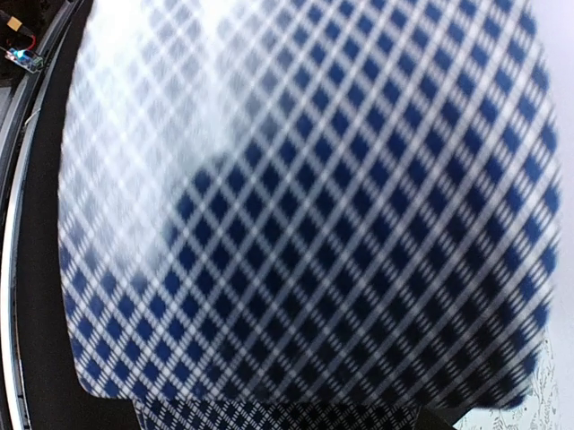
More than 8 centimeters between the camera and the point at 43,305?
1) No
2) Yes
2)
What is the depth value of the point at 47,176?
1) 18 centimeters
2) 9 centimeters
1)
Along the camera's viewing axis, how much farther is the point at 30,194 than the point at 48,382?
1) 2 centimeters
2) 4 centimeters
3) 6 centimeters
2)
